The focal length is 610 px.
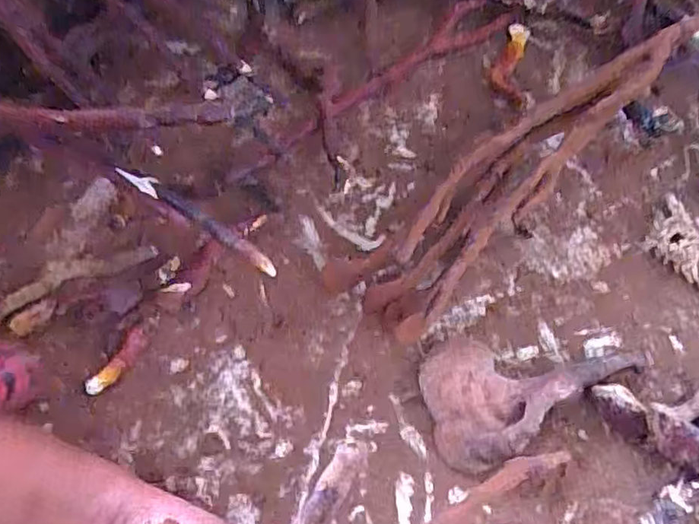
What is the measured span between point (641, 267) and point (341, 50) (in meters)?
0.30

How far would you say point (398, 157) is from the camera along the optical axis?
19.27 inches

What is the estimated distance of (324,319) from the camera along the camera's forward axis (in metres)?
0.43

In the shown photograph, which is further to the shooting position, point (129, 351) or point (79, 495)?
point (129, 351)

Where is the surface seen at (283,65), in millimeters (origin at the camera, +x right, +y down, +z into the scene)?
(-57, -169, 526)

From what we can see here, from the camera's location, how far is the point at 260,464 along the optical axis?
0.38 meters

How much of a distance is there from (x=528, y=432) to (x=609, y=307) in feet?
0.41

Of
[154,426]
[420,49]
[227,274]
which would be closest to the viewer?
[154,426]

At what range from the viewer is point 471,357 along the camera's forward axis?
15.54 inches

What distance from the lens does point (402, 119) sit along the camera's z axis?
0.50 metres

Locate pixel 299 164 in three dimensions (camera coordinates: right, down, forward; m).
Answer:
(-0.039, -0.075, 0.472)

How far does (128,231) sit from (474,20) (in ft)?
1.14

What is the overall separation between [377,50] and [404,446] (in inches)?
12.93

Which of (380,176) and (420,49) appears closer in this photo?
(380,176)

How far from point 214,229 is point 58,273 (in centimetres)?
14.1

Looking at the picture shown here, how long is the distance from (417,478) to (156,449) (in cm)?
16.6

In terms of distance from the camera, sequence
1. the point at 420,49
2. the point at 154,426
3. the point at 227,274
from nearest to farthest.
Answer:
the point at 154,426 < the point at 227,274 < the point at 420,49

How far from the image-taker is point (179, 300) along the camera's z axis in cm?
41.9

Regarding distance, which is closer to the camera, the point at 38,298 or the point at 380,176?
the point at 38,298

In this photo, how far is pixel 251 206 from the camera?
460 millimetres

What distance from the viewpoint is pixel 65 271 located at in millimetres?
425

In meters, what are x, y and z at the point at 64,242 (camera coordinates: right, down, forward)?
(-0.208, -0.014, 0.441)

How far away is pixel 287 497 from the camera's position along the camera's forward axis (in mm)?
377
